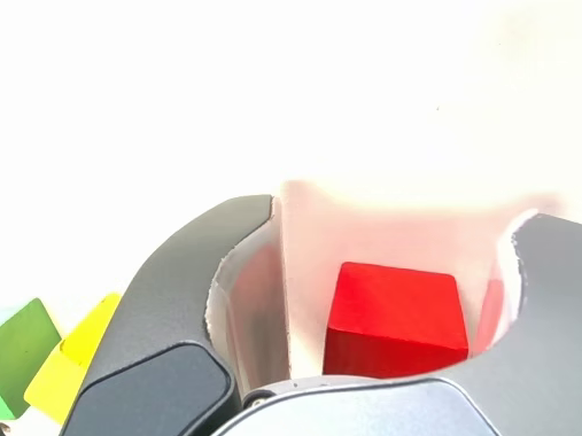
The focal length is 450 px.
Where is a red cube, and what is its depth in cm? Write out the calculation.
Pixel: (393, 320)
Edge pixels: (329, 317), (465, 327)
Apparent size = √((465 − 329)² + (327 − 317)²) = 136 px
Physical size ≈ 4.0 cm
Depth = focal length × physical size / apparent size = 450 × 4.0 / 136 = 13.2 cm
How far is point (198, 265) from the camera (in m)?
0.09
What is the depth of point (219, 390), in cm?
6.6
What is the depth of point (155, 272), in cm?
8.9
